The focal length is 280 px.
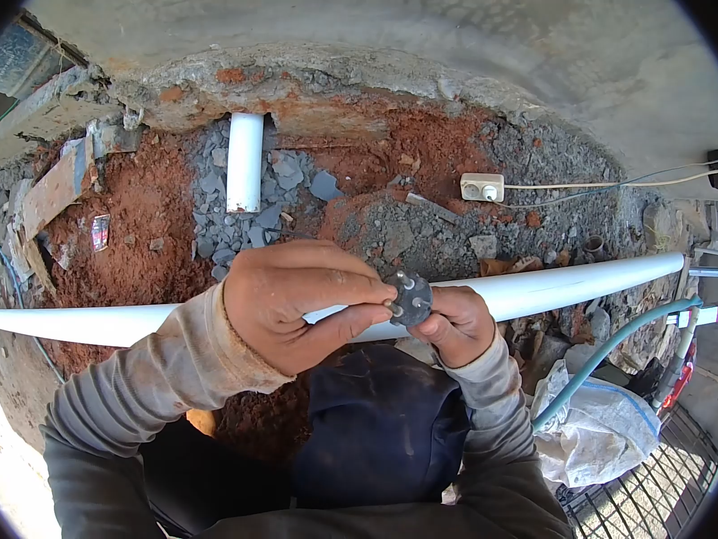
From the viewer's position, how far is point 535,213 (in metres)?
0.561

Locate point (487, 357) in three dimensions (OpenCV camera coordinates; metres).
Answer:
(0.116, 0.078, 0.220)

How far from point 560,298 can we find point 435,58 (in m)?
0.568

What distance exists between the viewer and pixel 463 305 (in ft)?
0.677

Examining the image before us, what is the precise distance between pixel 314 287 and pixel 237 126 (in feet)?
2.152

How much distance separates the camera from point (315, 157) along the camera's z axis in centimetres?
80.3

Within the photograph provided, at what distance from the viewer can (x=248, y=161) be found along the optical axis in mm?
601

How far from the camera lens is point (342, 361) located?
1.067 feet

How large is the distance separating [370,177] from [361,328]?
2.449 feet

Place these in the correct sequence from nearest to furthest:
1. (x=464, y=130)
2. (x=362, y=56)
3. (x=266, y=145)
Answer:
(x=362, y=56)
(x=464, y=130)
(x=266, y=145)

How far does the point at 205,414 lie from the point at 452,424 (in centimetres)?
57.6

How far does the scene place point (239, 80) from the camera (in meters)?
0.391

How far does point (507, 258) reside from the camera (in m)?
0.578

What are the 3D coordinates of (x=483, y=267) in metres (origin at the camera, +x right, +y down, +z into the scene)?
(0.265, -0.005, 0.548)

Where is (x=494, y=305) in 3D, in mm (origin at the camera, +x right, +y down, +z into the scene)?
(299, 79, 555)

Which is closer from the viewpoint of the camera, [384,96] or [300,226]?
[384,96]

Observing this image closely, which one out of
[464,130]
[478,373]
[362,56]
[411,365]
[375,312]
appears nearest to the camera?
[375,312]

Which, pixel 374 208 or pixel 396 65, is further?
pixel 374 208

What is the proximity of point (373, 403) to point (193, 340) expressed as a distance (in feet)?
0.532

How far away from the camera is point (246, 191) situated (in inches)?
24.24

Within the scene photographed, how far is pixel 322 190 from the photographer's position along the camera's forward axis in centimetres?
80.3

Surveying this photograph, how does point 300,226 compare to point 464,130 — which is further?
point 300,226

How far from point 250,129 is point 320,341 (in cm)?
63.1
